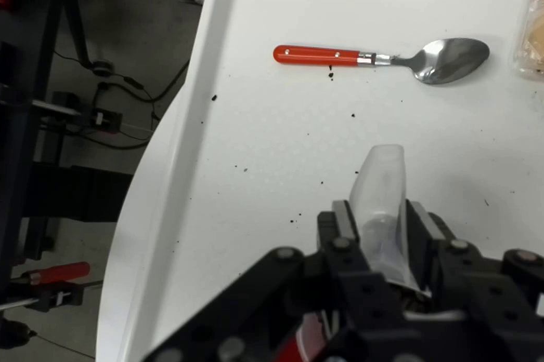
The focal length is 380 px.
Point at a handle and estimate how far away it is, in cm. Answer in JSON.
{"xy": [289, 54], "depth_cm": 36.5}
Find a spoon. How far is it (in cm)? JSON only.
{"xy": [449, 58], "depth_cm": 31.1}
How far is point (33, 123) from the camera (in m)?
0.389
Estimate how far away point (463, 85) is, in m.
0.325
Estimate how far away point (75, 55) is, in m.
1.505
